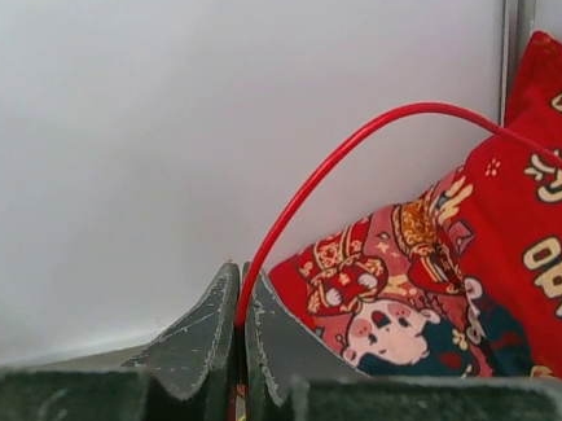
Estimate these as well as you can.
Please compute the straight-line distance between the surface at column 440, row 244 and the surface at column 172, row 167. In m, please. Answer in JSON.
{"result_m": 0.399}
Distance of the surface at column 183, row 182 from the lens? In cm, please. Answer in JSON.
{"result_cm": 77.7}
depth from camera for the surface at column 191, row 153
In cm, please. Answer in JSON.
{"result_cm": 75.0}
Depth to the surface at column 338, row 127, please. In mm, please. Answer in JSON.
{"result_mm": 749}
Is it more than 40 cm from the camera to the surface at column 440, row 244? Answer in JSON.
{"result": true}
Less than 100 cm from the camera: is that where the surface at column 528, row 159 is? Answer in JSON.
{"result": true}
